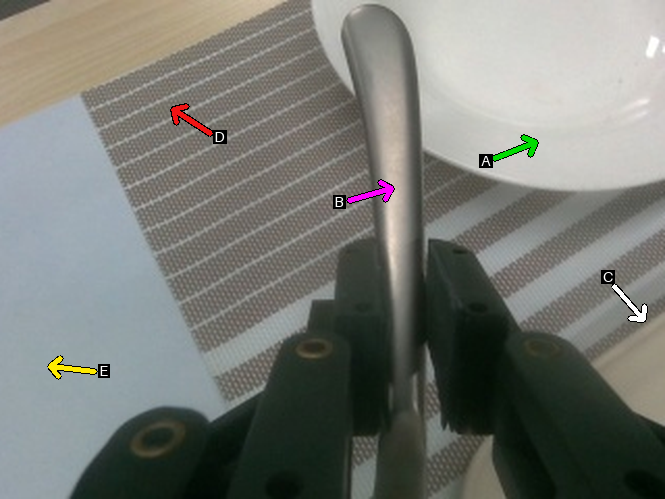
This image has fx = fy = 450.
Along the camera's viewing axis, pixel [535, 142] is 17.7cm out.
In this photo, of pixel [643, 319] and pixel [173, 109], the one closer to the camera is pixel [643, 319].
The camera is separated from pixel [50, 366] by 19.0cm.
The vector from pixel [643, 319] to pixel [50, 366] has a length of 24.3cm.
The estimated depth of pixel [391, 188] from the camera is 9.2cm.
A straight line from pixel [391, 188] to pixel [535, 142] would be 11.4cm long.
